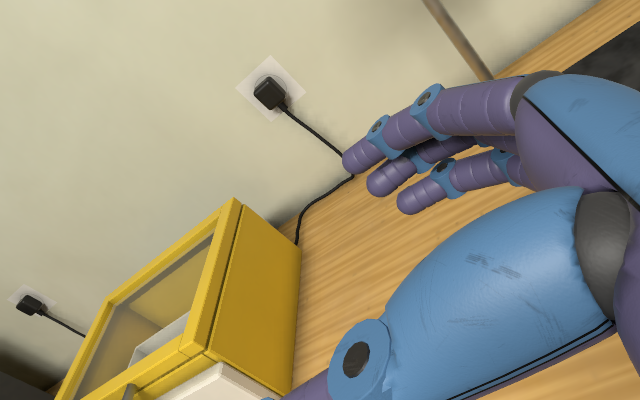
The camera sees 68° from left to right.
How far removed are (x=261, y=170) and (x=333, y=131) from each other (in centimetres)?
14.6

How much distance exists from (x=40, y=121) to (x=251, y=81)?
0.359 metres

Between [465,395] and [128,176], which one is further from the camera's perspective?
[128,176]

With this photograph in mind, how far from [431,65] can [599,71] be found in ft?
0.761

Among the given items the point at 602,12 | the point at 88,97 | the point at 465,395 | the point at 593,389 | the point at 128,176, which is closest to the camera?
the point at 465,395

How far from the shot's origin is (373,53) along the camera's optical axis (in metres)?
0.693

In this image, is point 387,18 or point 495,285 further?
point 387,18

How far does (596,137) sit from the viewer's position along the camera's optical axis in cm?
9.0

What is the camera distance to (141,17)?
0.670m

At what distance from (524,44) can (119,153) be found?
662mm

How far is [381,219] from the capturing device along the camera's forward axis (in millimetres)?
669

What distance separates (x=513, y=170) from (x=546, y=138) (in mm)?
84

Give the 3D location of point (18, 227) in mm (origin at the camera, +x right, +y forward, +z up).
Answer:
(-581, 915, -53)

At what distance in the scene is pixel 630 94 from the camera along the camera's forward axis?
0.097 m

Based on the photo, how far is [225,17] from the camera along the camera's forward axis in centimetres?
66.7

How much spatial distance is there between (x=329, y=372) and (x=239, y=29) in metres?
0.642

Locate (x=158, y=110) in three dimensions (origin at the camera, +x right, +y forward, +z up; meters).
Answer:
(-0.257, 0.757, 0.143)

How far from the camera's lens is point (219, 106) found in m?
0.750

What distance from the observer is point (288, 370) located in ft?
1.924

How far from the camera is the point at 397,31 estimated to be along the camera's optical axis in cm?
67.3

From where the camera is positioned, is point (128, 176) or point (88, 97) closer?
point (88, 97)

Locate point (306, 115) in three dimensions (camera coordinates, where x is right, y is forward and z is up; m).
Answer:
(-0.021, 0.756, 0.134)

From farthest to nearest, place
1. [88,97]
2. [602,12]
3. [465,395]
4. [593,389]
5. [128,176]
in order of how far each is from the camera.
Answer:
[128,176]
[88,97]
[602,12]
[593,389]
[465,395]
